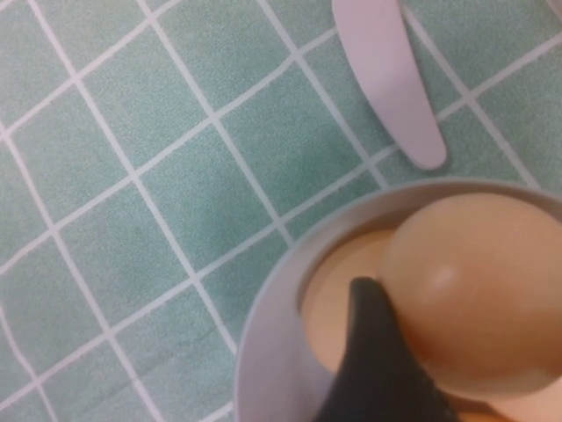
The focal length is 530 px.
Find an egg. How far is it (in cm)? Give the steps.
Pixel: (471, 267)
Opposite edges: (469, 194), (469, 397)
Span in pixels = 397 − 194 = 203 px
Real span ≈ 4.2 cm
Distance from the camera = focal length × real span / span in pixels = 530 × 4.2 / 203 = 11.0 cm
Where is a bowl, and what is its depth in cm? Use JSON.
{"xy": [282, 384], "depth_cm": 17.2}
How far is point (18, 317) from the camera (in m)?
0.22
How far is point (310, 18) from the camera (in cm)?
19.0
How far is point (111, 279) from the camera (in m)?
0.21
